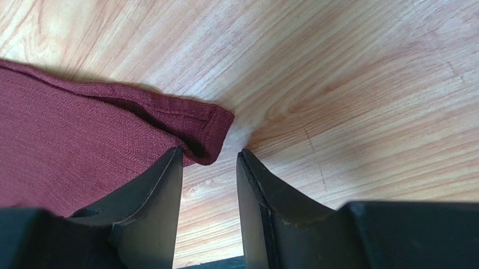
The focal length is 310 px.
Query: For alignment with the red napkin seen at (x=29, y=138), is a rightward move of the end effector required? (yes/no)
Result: no
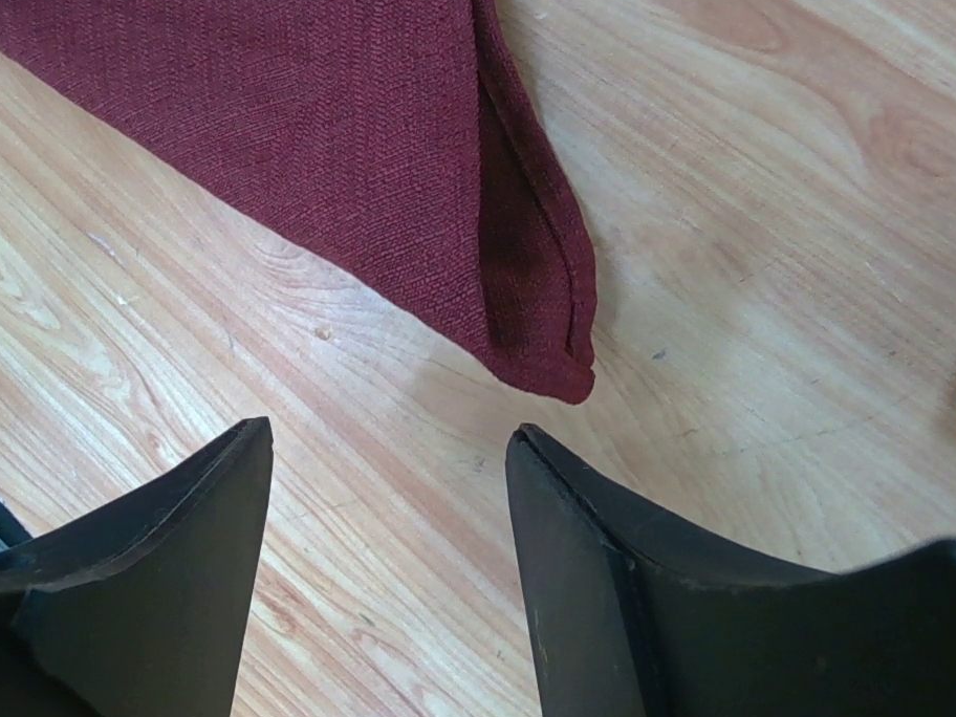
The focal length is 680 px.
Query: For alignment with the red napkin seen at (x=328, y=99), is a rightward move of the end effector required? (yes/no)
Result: no
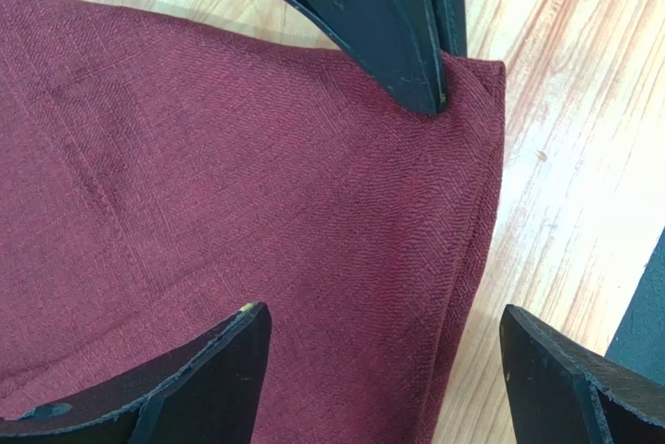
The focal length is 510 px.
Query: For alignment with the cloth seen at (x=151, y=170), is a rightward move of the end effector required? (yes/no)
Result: no
